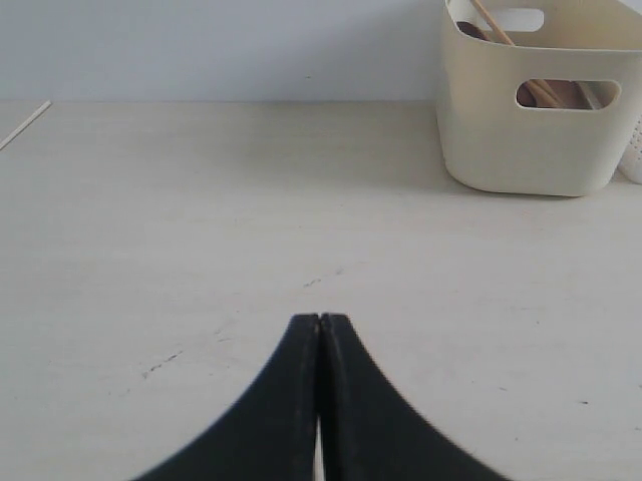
Who is nearer to the camera, pixel (422,147) or pixel (259,216)? Pixel (259,216)
Can you tell me which is farther away, pixel (185,352) or the cream bin seen at (521,140)? The cream bin seen at (521,140)
I need to know: is pixel (485,323) over 6 inches from the camera? Yep
Looking at this photo, is pixel (479,308) farther from the camera than pixel (197,404)? Yep
Can you measure pixel (197,404) to the cream bin seen at (521,140)? A rough figure will do. 13 inches
How long would a straight line from pixel (279,426) to pixel (479,308) be? A rough figure will do. 13 inches
Tell me if pixel (279,426) is beyond 4.4 inches from the camera. Nope
Could you tell me how far apart pixel (185,352) and pixel (422,147) really are? A rough figure will do. 14 inches
